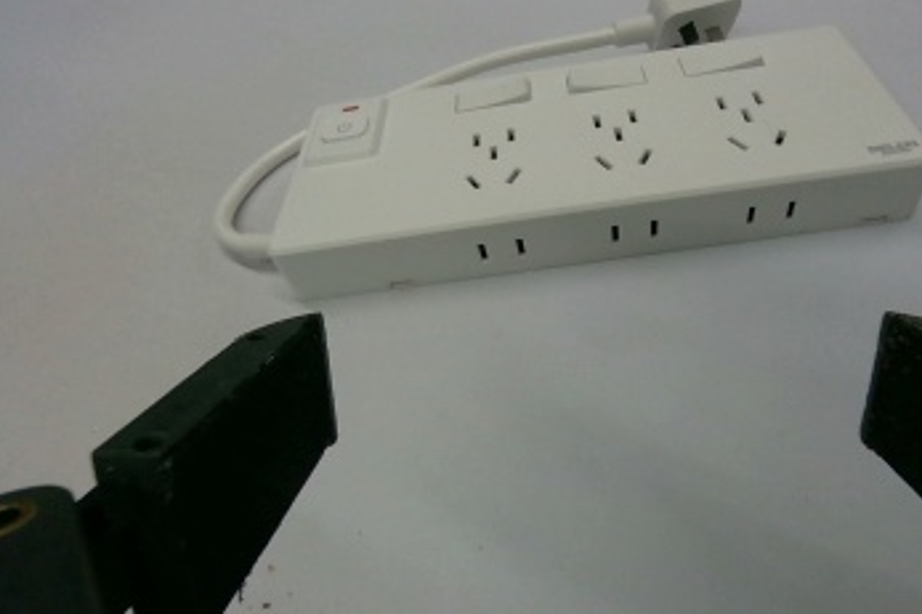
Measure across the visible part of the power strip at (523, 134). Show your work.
Real span ~ 25.3 cm
Opposite edges: (244, 173), (883, 85)
Span in the image = sqrt((883 - 244)**2 + (173 - 85)**2) = 645 px
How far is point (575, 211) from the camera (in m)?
0.180
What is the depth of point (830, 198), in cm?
18.2
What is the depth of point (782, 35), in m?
0.224
